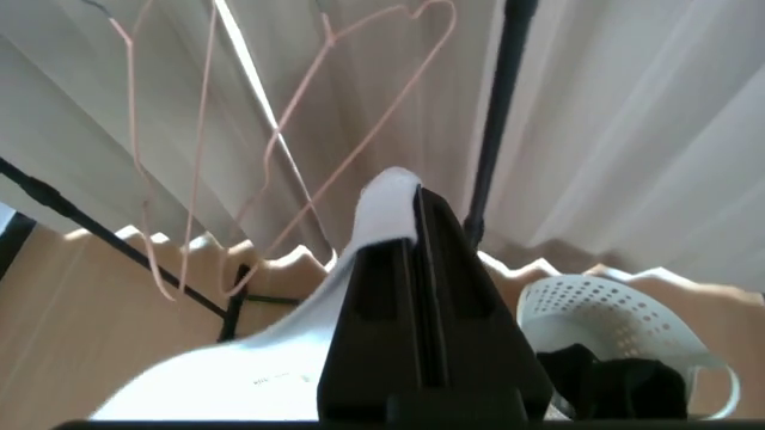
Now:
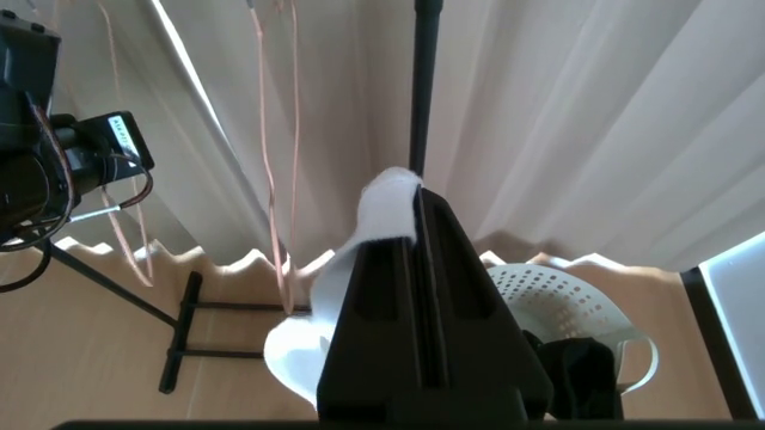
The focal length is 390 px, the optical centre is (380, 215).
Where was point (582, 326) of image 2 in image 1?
[645, 345]
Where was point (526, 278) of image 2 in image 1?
[584, 290]
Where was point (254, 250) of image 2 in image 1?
[300, 246]
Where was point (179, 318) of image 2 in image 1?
[228, 309]
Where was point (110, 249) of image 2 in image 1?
[166, 238]
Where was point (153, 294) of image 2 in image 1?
[204, 285]
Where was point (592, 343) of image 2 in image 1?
[658, 365]
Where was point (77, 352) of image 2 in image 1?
[134, 336]
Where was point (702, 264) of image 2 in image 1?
out of view
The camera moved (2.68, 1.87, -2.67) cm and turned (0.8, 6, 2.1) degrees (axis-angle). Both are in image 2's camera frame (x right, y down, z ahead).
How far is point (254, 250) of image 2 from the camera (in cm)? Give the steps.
Match in image 1: (300, 246)
Lens distortion: small
Corrected for the turn = (300, 246) rotated by (-0.8, -6, -2.1) degrees = (258, 256)
Disparity in y = 256 - 250 = 6 px, too small to triangulate
Estimated depth ≈ 147.6 cm
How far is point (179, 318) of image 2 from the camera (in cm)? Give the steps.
Match in image 1: (228, 309)
Lens distortion: small
Corrected for the turn = (228, 309) rotated by (-0.8, -6, -2.1) degrees = (182, 326)
Disparity in y = 326 - 318 = 8 px, too small to triangulate
Estimated depth ≈ 134.6 cm
